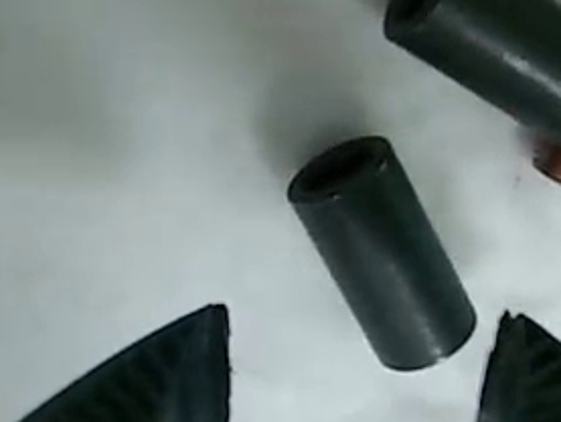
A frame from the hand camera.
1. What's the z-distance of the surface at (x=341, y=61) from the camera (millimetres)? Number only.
147
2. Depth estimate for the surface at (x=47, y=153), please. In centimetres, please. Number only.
14
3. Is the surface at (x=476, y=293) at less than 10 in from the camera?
Yes
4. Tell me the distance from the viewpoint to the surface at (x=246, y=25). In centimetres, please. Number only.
14
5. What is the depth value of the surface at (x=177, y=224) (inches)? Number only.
6
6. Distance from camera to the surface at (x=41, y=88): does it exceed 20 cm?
No
